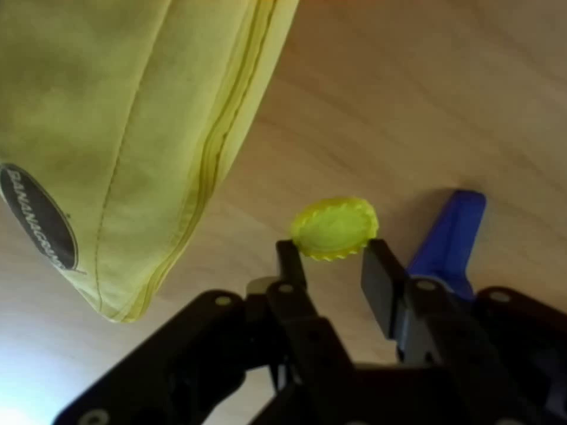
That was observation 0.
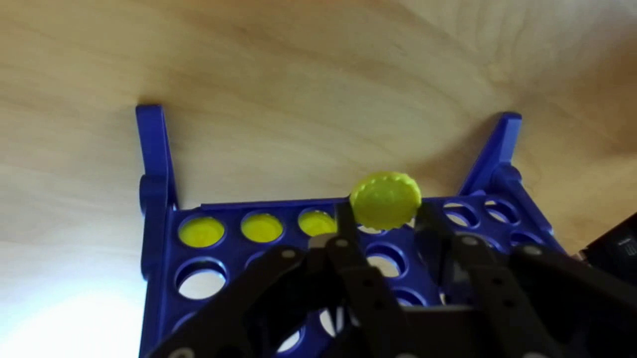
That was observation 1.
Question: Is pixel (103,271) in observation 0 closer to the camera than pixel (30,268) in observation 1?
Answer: Yes.

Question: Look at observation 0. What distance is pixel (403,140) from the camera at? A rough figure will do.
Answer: 8 inches.

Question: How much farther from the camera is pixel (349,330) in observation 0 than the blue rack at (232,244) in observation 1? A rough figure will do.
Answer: 3 inches.

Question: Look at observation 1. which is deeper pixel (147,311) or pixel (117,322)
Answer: Pixel (117,322).

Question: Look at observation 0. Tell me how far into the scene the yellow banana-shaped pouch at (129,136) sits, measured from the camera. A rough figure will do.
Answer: 5 inches.

